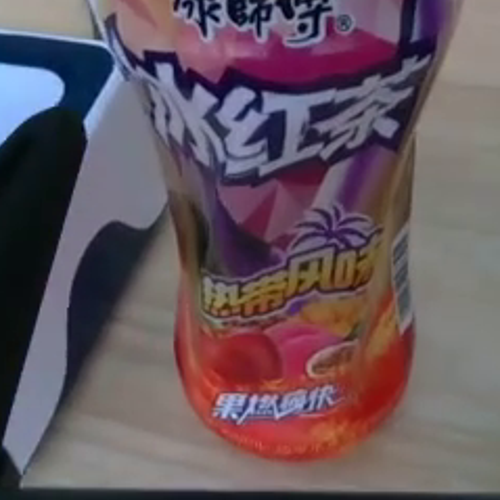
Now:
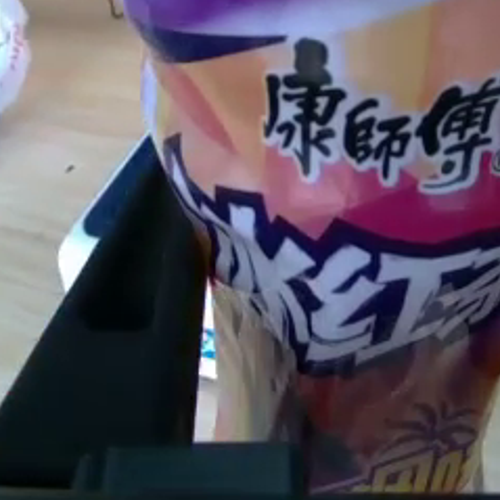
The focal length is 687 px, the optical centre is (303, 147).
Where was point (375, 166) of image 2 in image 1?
moved
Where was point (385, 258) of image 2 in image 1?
moved
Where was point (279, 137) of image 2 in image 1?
moved
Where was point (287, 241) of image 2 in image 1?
on the gripper
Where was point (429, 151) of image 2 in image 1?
moved
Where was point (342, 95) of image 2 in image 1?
moved
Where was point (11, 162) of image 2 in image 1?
out of view
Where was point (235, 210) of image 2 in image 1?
on the gripper
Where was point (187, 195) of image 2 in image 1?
on the gripper
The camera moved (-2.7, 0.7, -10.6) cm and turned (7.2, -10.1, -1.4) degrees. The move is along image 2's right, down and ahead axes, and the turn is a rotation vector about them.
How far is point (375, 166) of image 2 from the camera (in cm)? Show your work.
Match in image 1: it moved, so can't triangulate
Depth by eye ≈ 7.0 cm
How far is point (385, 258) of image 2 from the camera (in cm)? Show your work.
Match in image 1: it moved, so can't triangulate
Depth by eye ≈ 7.7 cm
